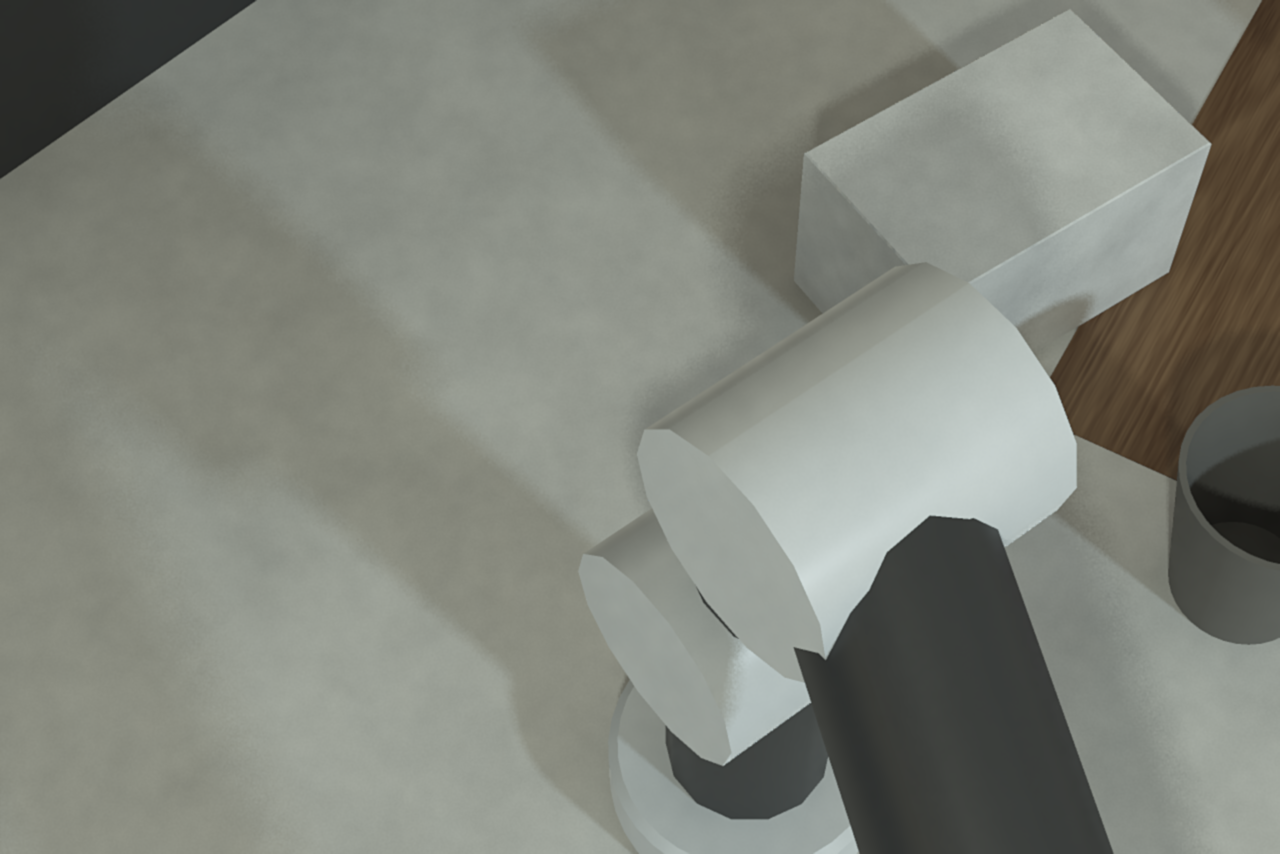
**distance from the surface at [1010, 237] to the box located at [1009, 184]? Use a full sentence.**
The real-world distance between the surface at [1010, 237] and the box located at [1009, 184] is approximately 0.029m.

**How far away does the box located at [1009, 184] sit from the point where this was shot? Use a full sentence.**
The depth of the box located at [1009, 184] is 0.949m.

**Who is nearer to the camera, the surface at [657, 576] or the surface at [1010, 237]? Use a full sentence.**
Comparing how far the surface at [657, 576] and the surface at [1010, 237] are from the camera, the nearer is the surface at [657, 576].

